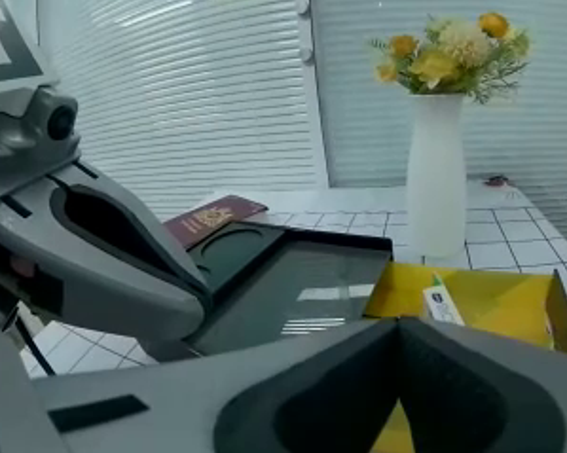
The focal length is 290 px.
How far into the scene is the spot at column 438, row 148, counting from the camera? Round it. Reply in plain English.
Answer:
Along the camera's viewing axis, the spot at column 438, row 148 is 12 in out.
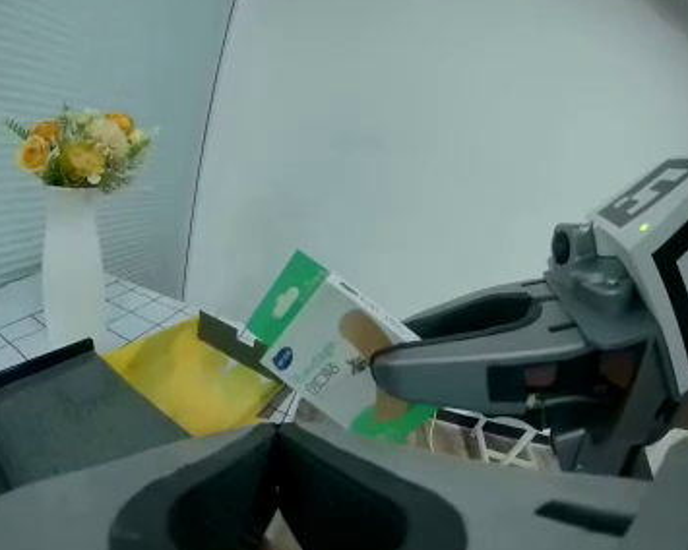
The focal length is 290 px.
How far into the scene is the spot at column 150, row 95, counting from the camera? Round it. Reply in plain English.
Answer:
Along the camera's viewing axis, the spot at column 150, row 95 is 27 in out.
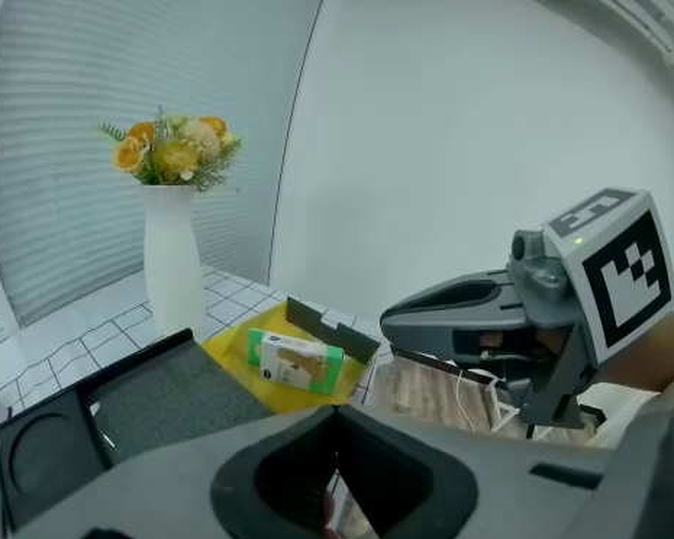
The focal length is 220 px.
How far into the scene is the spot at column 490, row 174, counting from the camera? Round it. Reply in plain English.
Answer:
Along the camera's viewing axis, the spot at column 490, row 174 is 34 in out.
